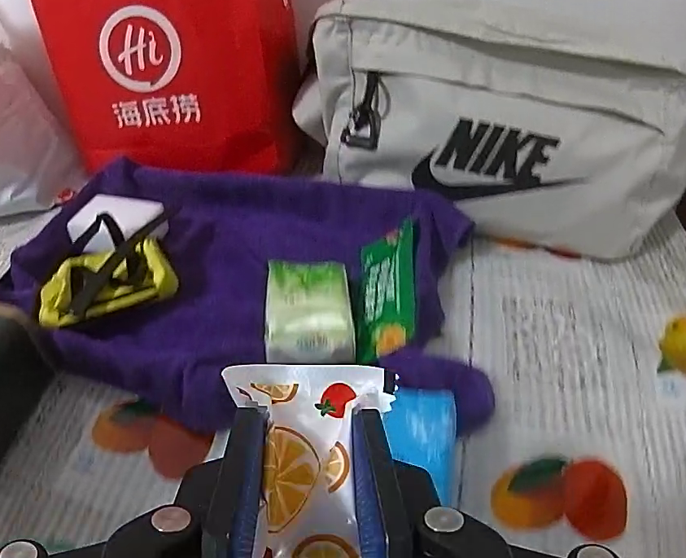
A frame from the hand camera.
Camera distance of the purple cloth at <233, 248>? -> 0.408m.
distance camera pixel <381, 138> -> 0.392m.
For this image, is the grey Nike bag at <509, 134> less than 0.15m away from the camera? -> No.
Distance of pixel <656, 177> from the lens? -> 0.350m.
How far would I have to move to get from the grey Nike bag at <509, 134> to the purple cloth at <233, 248> in a straight line? -> 0.240m.
Is pixel <674, 452> set back farther from the camera than pixel <291, 105>? -> No.
